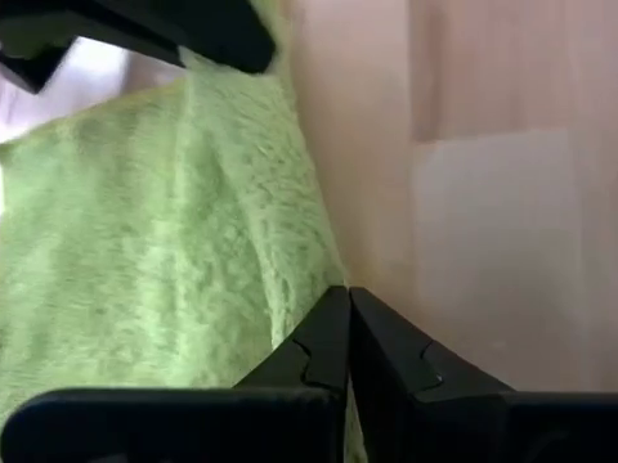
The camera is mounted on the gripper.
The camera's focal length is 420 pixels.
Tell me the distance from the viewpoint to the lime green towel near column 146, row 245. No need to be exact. 16 centimeters
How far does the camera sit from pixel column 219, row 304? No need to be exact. 14 centimeters
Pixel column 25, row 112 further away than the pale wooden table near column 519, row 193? Yep
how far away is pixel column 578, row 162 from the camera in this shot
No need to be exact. 11 centimeters
